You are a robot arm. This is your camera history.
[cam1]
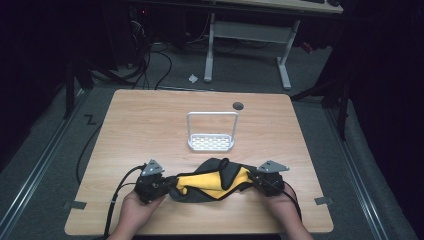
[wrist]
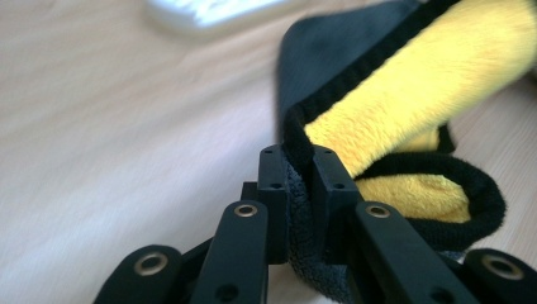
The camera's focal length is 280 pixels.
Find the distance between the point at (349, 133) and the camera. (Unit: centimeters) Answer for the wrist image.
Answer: about 14.1 cm
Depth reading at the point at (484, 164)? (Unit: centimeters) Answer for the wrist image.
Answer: about 20.6 cm
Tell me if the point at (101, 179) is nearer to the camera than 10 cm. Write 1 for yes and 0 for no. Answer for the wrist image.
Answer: 0
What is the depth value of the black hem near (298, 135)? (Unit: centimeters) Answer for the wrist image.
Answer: about 11.4 cm
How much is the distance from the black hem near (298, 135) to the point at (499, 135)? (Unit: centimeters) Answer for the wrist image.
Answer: about 21.4 cm
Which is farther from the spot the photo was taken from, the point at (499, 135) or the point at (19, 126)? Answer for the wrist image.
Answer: the point at (499, 135)
